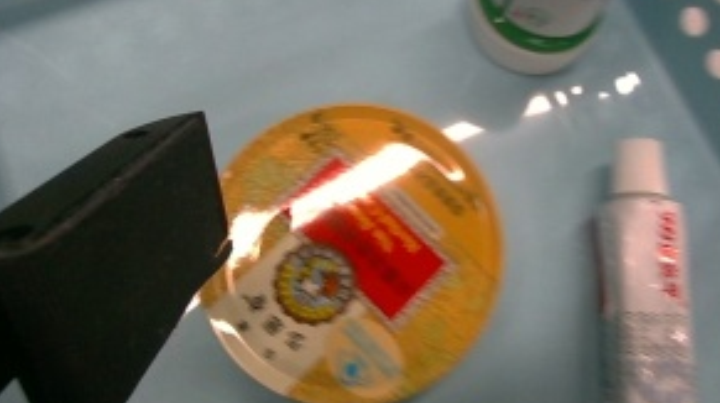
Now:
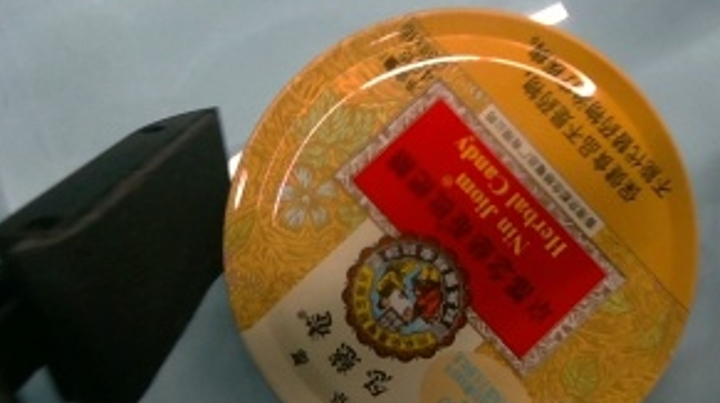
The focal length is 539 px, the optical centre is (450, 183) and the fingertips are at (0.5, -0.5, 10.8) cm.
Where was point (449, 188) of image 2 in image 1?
[341, 212]
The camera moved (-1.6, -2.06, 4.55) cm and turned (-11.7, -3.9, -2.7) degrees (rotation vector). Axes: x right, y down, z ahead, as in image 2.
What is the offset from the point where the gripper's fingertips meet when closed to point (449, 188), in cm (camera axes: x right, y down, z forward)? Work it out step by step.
In image 1: (341, 212)
Lens distortion: small
Corrected for the turn = (341, 212) rotated by (11.7, 3.9, 2.7) degrees = (379, 97)
Parallax in y = 97 - 188 = -91 px
Pixels from centre = 97 - 183 = -86 px
Depth = (focal length * move down - pixels from centre * move ahead) / parallax = (539 * (-2.06) - (-86) * 4.55) / (-91) = (-1110.34 - (-391.3)) / (-91) = -719.04 / (-91) = 7.9 cm
Right of the camera = (x - centre x) * depth / focal length = (449 - 450) * 7.9 / 539 = 0.0 cm
Down from the camera = (y - centre y) * depth / focal length = (188 - 183) * 7.9 / 539 = 0.1 cm
From the fingertips = (right, down, depth) - fingertips = (0.0, 0.1, 7.9) - (0.5, -0.5, 10.8) = (-0.5, 0.6, -2.9) cm
Between the fingers? maybe
